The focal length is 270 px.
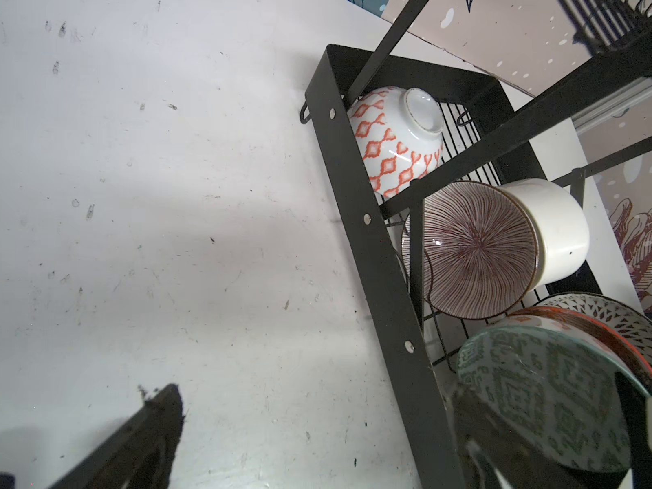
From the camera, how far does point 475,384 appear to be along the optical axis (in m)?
0.274

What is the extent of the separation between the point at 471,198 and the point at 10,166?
0.348m

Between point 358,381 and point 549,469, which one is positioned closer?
point 549,469

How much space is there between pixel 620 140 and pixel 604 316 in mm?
582

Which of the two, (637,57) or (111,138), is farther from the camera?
(111,138)

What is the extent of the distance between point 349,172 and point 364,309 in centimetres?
12.1

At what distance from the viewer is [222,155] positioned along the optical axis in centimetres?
24.5

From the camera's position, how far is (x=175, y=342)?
18.9 cm

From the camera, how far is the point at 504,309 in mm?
228

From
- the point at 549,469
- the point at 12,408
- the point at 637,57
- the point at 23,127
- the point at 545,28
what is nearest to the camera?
the point at 549,469

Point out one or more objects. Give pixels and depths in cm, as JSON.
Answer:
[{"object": "dish rack", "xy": [373, 253], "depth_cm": 21.6}]

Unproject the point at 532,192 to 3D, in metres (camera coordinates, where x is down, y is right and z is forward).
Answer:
(-0.045, 0.192, 0.264)

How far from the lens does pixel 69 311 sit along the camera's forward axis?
16.9 cm

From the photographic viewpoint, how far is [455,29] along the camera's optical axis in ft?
1.618

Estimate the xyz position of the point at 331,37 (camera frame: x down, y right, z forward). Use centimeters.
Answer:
(-25.8, 0.7, 36.1)

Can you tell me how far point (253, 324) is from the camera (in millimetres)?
215

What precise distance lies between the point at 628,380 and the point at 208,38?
0.433 m

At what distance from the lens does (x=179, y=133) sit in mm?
233
